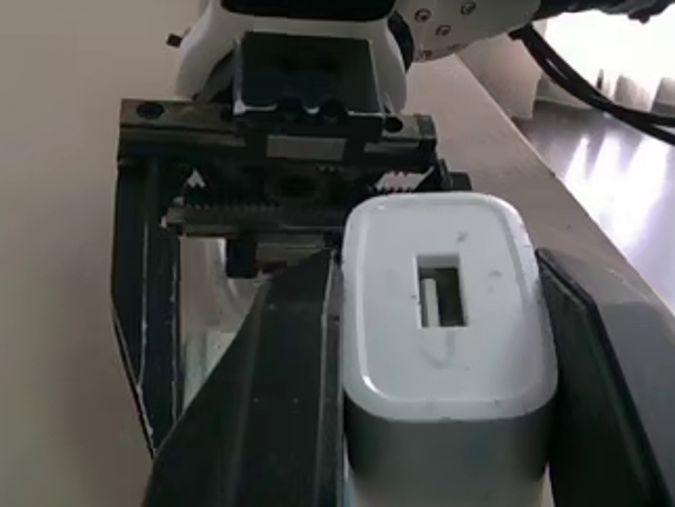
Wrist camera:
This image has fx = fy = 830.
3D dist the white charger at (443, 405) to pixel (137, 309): 10.9 cm
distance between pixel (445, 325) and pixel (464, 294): 0.4 cm
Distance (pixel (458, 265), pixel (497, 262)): 0.5 cm
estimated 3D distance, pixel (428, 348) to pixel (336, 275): 1.5 cm
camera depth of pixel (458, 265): 9.7 cm
